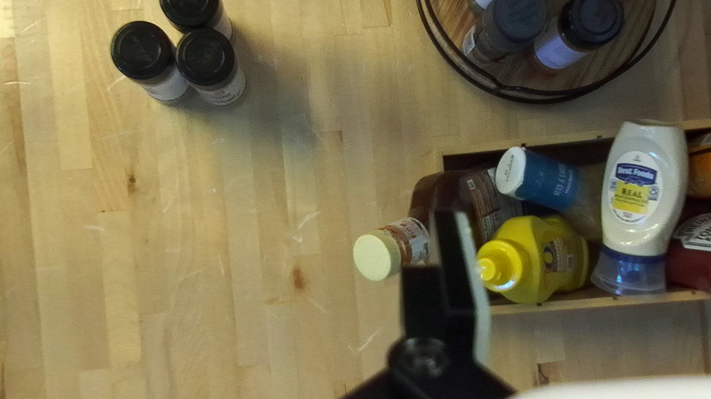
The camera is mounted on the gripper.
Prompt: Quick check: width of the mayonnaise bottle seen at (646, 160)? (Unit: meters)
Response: 0.058 meters.

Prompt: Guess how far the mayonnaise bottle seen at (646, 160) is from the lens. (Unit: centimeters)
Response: 50.9 centimeters.

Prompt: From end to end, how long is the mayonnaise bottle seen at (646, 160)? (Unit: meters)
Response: 0.138 meters.

